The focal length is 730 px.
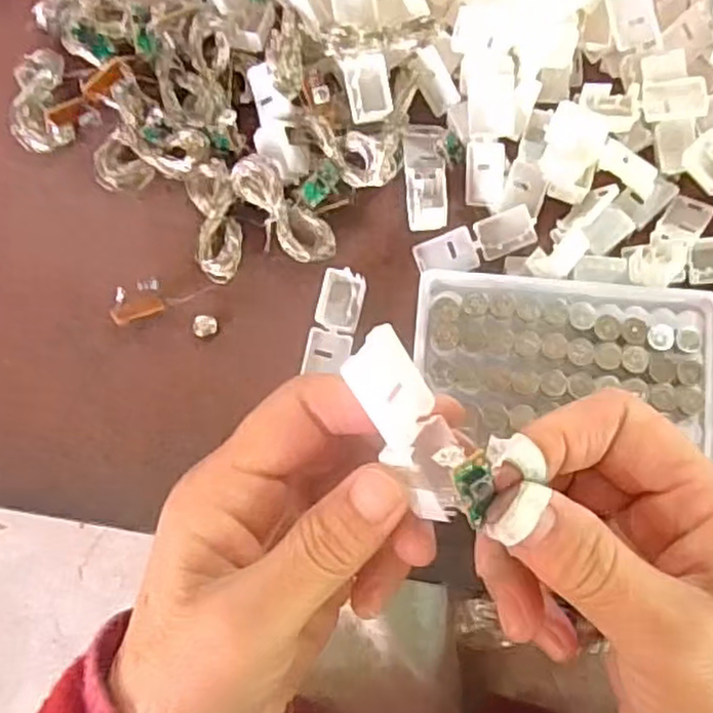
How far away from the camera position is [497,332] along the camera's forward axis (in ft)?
1.021

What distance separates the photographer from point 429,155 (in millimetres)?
354

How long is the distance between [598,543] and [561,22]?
0.259 m

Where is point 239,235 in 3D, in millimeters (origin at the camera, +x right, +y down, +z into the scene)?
(-52, -54, 351)

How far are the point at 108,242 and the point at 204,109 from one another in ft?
0.251

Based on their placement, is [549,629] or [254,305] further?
[254,305]

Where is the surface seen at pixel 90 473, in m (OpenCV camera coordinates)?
(-0.116, 0.053, 0.335)

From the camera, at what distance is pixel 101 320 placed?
35.3 cm

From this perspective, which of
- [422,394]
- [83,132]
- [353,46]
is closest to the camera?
[422,394]

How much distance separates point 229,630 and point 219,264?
0.201m

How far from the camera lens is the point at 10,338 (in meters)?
0.355

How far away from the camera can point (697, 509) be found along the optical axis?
0.591 feet

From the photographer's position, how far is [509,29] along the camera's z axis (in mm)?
342

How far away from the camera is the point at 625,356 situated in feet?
0.989

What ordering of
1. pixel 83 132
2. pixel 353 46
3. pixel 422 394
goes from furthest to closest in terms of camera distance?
pixel 83 132 → pixel 353 46 → pixel 422 394

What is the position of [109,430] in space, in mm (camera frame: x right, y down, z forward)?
(-109, 35, 341)

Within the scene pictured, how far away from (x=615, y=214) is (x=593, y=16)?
3.78 inches

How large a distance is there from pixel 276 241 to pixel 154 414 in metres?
0.097

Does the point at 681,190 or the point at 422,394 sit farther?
the point at 681,190

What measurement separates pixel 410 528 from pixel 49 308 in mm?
230

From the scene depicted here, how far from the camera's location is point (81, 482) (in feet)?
1.095

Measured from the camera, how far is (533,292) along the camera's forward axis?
315 millimetres
